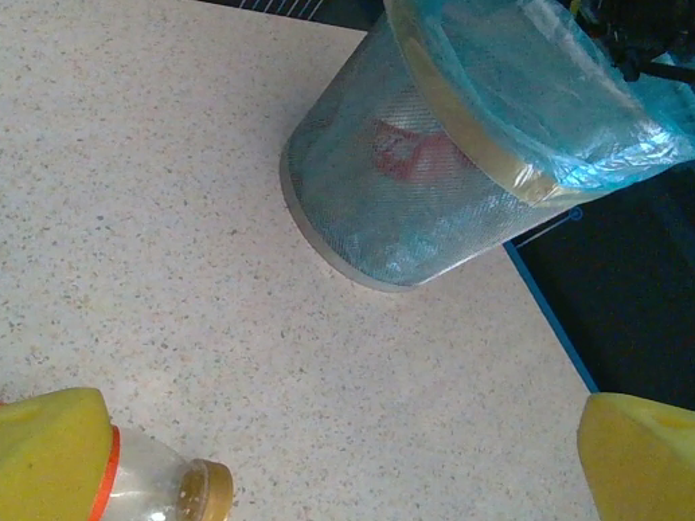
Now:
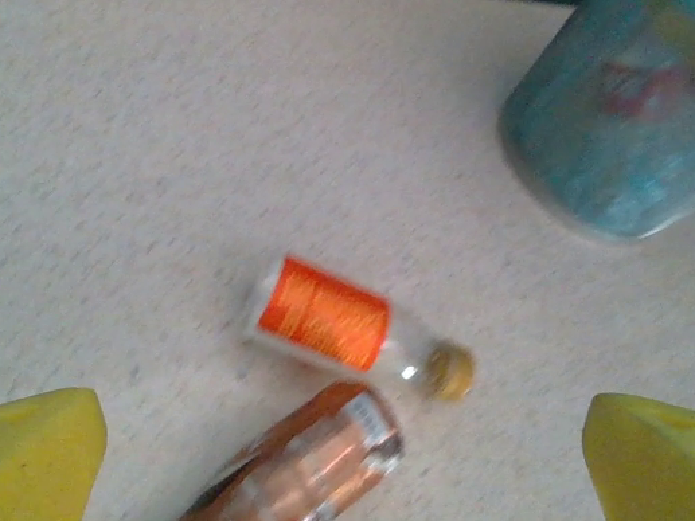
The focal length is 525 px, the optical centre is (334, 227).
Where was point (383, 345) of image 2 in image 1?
[109, 502]
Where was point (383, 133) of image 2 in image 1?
[141, 185]
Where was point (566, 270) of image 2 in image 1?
[348, 329]
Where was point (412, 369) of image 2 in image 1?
[159, 510]
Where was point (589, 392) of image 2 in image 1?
[369, 466]
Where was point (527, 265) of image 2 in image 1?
[307, 330]
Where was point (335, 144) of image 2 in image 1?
[73, 204]
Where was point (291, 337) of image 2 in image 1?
out of view
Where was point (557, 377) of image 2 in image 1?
[335, 458]
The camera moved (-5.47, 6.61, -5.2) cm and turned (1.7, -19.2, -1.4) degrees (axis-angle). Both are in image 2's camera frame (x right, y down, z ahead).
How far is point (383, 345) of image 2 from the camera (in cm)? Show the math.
In image 1: (109, 502)
Lens distortion: small
With the camera's turn undone = (109, 502) rotated by (-1.7, 19.2, 1.4) degrees = (289, 496)
Disparity in y = 496 − 345 = 151 px
Pixels from centre = 496 − 227 = 269 px
Depth = (focal length × move down − pixels from centre × move ahead) / disparity = (525 × 6.61 − 269 × (-5.2)) / 151 = (3470.25 − (-1398.8)) / 151 = 4869.05 / 151 = 32.2 cm
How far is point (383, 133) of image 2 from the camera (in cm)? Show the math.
In image 1: (141, 185)
Lens distortion: small
With the camera's turn undone = (141, 185) rotated by (-1.7, 19.2, 1.4) degrees = (326, 201)
Disparity in y = 201 − 133 = 68 px
Pixels from centre = 201 − 227 = -26 px
Depth = (focal length × move down − pixels from centre × move ahead) / disparity = (525 × 6.61 − (-26) × (-5.2)) / 68 = (3470.25 − 135.2) / 68 = 3335.05 / 68 = 49.0 cm
